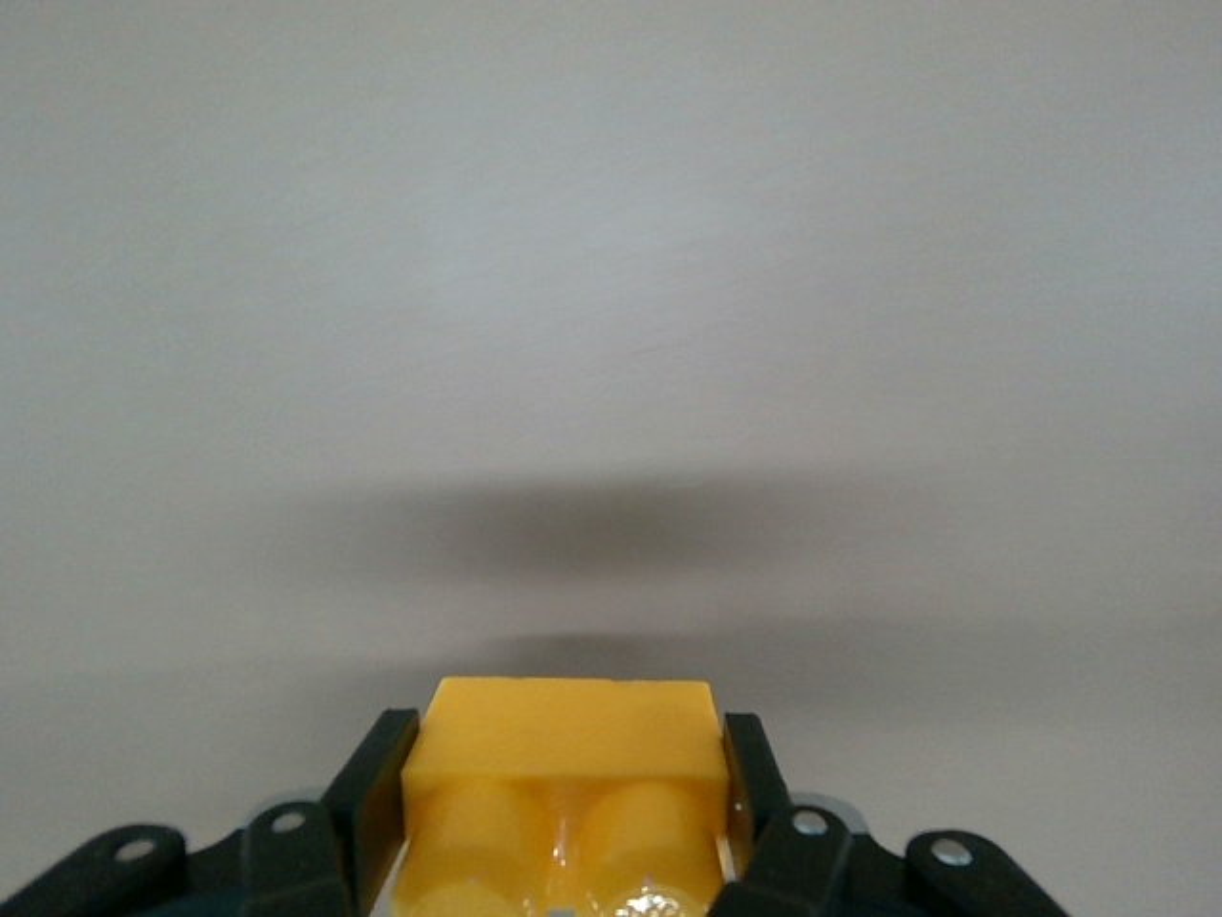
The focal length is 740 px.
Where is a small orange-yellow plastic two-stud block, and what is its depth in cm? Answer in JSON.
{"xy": [562, 793], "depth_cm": 13.9}
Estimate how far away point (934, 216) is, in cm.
22.7
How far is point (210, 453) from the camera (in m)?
0.228
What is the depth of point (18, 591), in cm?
23.2
